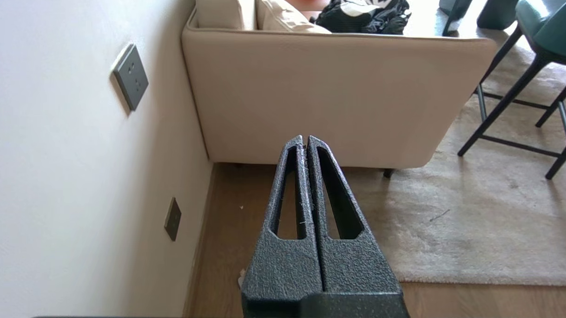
measured depth of the surface at <457, 244> ... 44.6 inches
depth at the surface at <210, 292> ... 39.4 inches
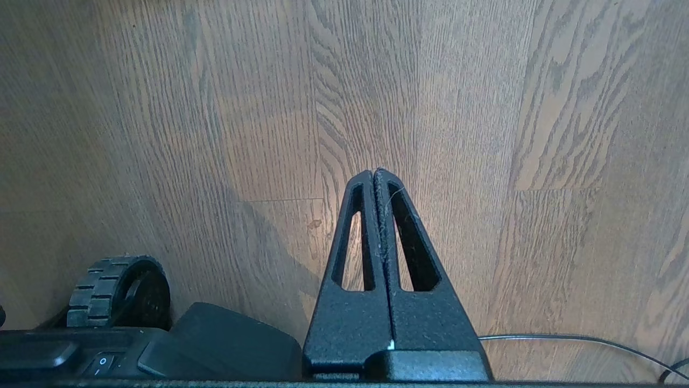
measured depth of the surface at <143, 71> ... 16.3 inches
depth at the surface at <405, 117> ... 16.8 inches
